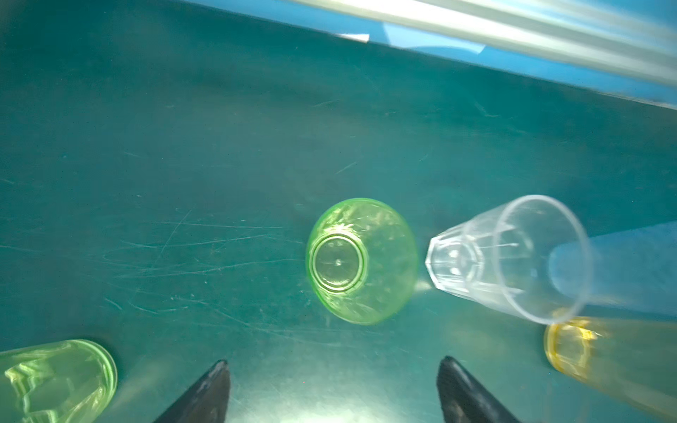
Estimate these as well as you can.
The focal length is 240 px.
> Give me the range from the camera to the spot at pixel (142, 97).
20.0 centimetres
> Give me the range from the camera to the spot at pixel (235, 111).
21.5 centimetres
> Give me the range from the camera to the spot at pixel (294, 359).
20.1 centimetres
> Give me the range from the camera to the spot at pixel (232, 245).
20.1 centimetres
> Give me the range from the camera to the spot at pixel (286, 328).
20.2 centimetres
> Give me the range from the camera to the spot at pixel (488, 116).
27.4 centimetres
